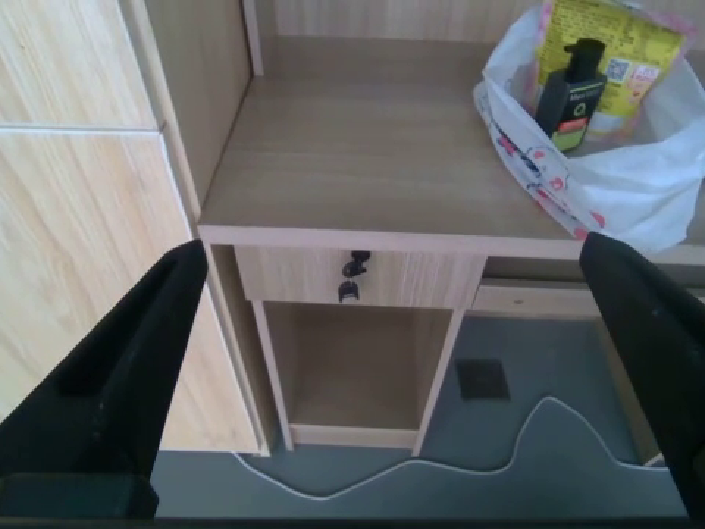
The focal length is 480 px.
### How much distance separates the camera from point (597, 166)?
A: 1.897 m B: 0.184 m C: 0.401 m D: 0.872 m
C

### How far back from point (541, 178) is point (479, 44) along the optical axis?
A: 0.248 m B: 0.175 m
A

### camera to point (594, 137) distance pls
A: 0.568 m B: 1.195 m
A

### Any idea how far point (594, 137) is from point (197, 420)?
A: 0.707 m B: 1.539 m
A

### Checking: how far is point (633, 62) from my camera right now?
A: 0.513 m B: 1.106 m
A

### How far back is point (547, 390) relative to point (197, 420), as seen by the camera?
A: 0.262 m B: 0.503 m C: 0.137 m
A

